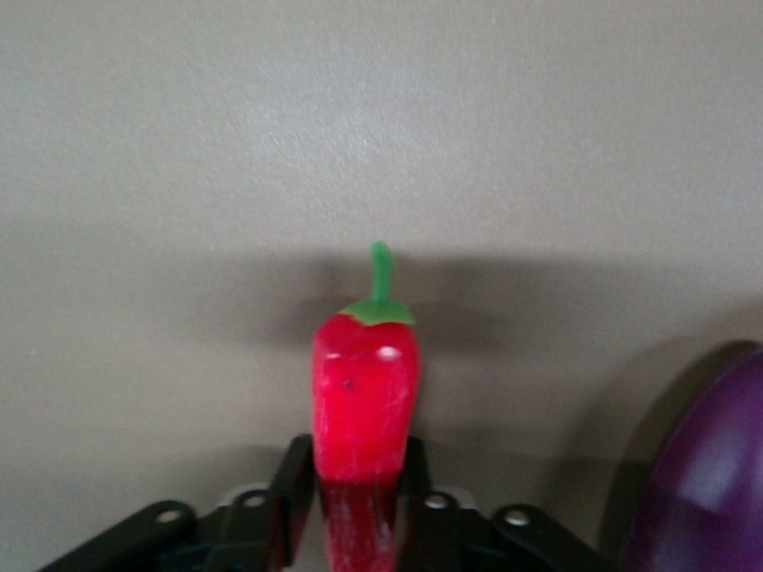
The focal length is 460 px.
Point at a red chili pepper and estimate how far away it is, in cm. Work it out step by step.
Pixel: (364, 350)
Edge pixels: (314, 406), (413, 406)
Apparent span = 413 - 314 = 99 px
Actual span ≈ 2.7 cm
Distance from the camera = focal length × actual span / apparent span = 460 × 2.7 / 99 = 12.5 cm
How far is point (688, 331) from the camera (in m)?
0.147
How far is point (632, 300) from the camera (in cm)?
14.7
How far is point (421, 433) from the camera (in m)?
0.157
